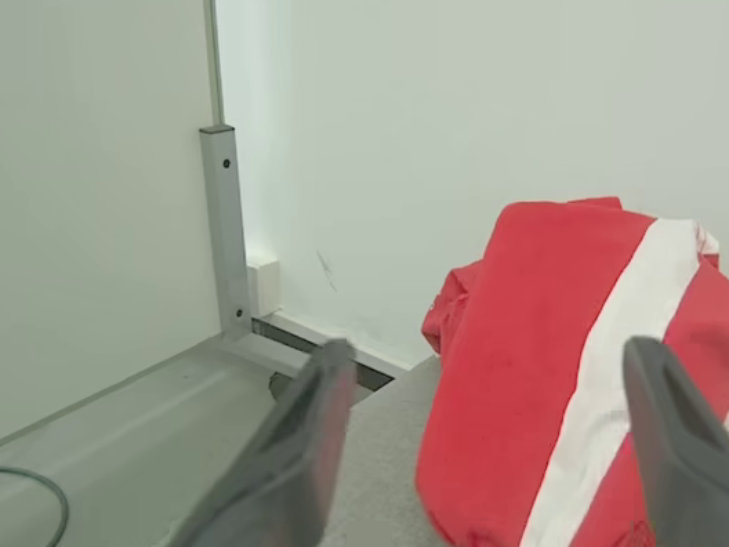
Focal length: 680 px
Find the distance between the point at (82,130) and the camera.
31 in
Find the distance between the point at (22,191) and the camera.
29 in
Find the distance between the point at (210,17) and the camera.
35 in
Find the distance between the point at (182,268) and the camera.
36 in
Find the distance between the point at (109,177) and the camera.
32 in
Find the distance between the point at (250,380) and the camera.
41 in
